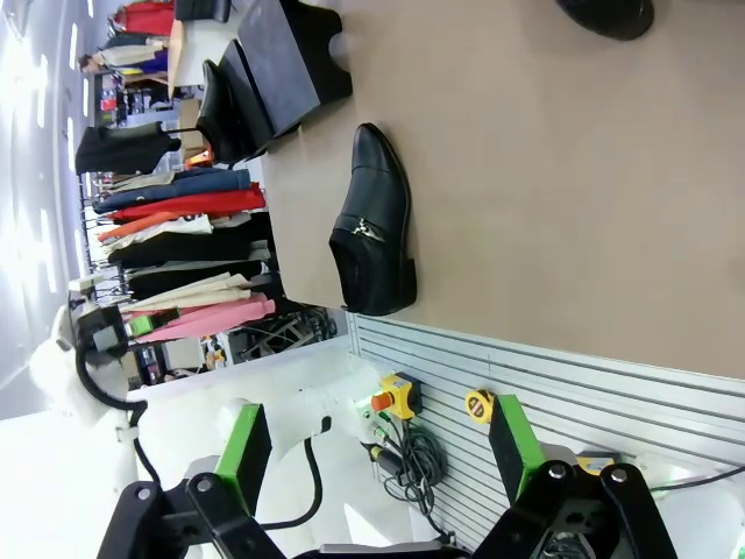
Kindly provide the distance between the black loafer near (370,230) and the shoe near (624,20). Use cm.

Approx. 39.5 cm.

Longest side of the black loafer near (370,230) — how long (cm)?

Approx. 26.8 cm.

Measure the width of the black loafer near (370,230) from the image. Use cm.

Approx. 9.9 cm.

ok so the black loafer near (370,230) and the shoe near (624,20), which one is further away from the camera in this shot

The black loafer.

